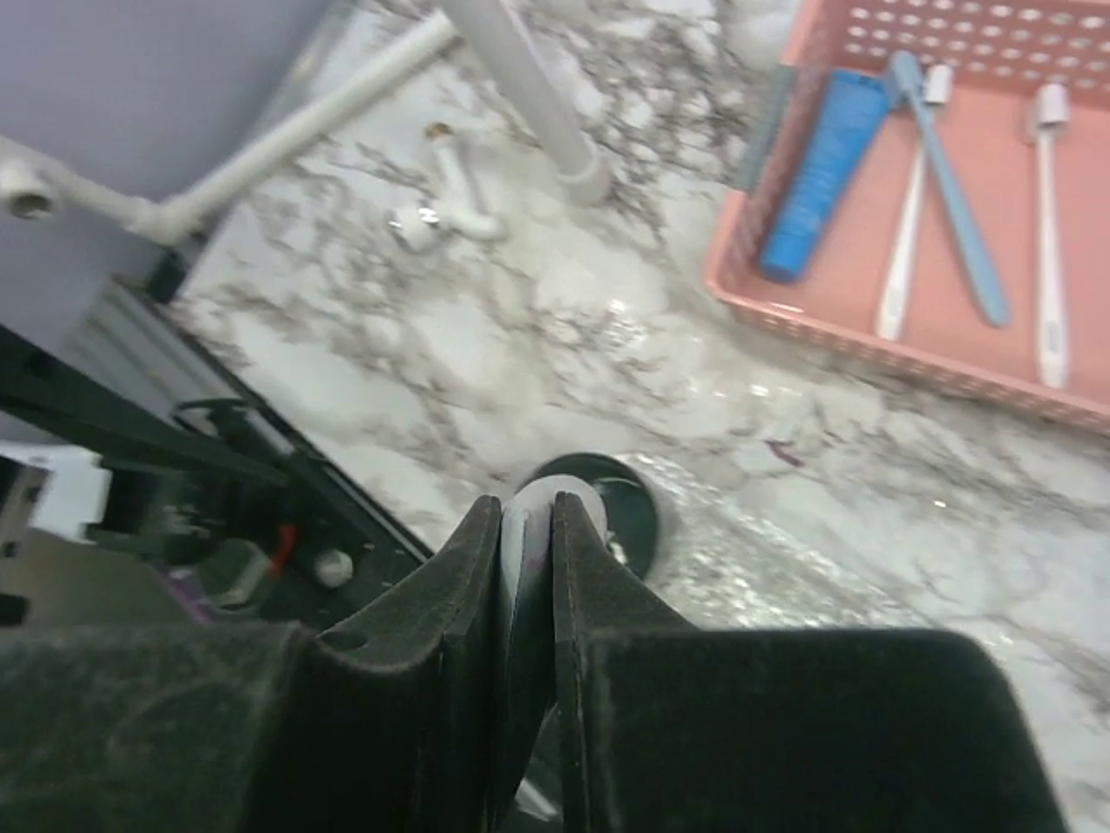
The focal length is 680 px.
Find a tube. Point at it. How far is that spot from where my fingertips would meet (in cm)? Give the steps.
Where the fingertips would meet: at (533, 510), depth ≈ 14.9 cm
Tube: at (854, 104), depth ≈ 44.5 cm
Ahead = object depth - fingertip depth = 44.5 - 14.9 = 29.6 cm
Right of the fingertips ≈ 20.0 cm
Down from the fingertips ≈ -22.8 cm
Distance = √(ahead² + right² + down²) = √(29.6² + 20.0² + (-22.8)²) = 42.4 cm
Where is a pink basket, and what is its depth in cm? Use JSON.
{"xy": [1003, 47], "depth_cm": 39.8}
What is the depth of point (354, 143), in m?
0.589
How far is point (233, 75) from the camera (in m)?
0.621
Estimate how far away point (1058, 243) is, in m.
0.408
